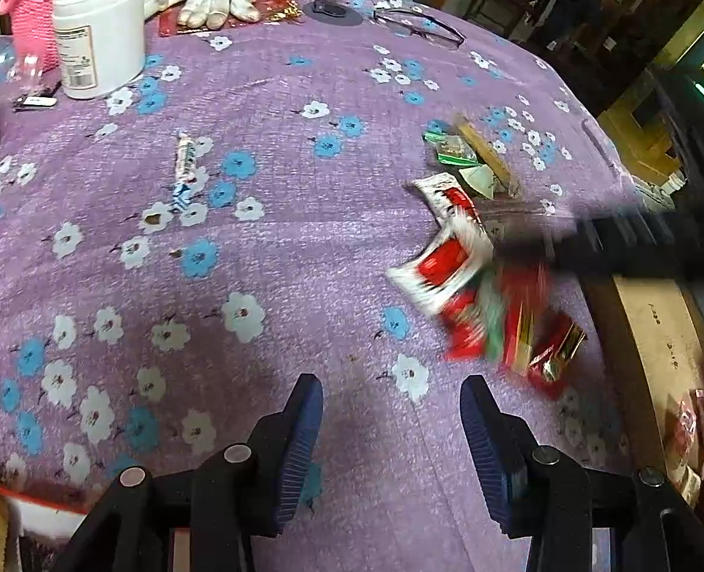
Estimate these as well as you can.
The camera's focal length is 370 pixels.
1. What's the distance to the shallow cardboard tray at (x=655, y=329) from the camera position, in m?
0.269
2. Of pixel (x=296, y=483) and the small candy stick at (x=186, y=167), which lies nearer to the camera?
pixel (x=296, y=483)
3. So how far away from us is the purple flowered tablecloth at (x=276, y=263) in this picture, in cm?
20.7
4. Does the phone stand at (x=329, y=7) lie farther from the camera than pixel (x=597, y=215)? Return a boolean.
True
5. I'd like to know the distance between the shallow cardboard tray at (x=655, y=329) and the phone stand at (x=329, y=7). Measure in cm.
55.2
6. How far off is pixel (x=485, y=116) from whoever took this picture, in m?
0.357
